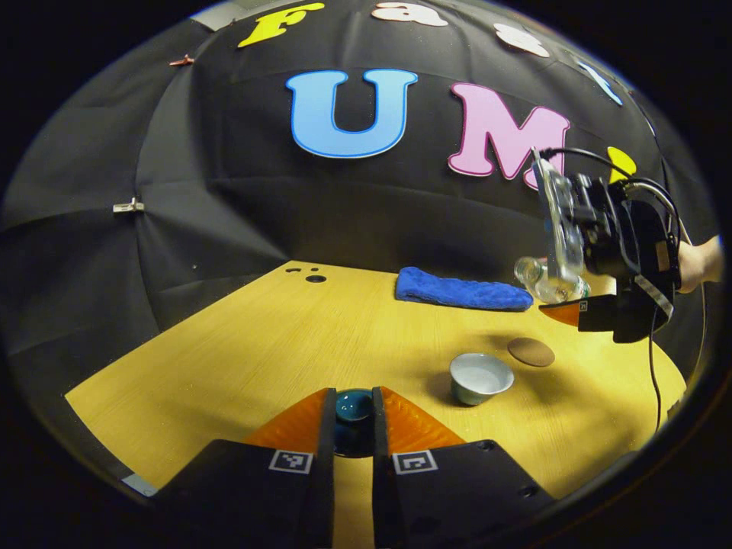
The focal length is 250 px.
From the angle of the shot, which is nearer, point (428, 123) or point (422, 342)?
point (422, 342)

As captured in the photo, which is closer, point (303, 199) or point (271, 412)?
point (271, 412)

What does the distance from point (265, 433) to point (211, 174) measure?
792mm

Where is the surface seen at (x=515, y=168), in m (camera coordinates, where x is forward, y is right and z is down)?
(0.496, 0.402, -0.316)

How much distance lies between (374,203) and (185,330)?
55.0 centimetres

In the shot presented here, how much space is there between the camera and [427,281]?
63.2 centimetres

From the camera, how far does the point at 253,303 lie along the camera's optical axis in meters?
0.466

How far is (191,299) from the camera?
64.7 cm

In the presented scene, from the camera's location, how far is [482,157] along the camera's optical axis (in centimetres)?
50.2

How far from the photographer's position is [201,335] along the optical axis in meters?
0.322

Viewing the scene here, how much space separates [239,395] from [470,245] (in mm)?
648

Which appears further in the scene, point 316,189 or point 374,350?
point 316,189

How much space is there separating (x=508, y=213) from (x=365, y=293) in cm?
46.1

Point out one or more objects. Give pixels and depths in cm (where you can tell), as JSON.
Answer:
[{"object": "round brown coaster", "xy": [531, 351], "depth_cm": 33.2}, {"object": "pale teacup", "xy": [481, 377], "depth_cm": 23.2}, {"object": "wooden table", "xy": [226, 358], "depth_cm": 28.1}, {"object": "folded blue cloth", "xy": [462, 290], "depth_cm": 58.2}, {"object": "clear water bottle", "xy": [544, 280]}, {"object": "dark teal teacup lid", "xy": [354, 406], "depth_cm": 11.6}]

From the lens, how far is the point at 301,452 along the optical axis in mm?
67

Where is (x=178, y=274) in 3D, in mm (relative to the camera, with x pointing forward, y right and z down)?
(603, -594, -4)

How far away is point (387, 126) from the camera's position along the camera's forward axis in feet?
1.621

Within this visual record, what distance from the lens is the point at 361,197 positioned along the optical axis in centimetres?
61.1
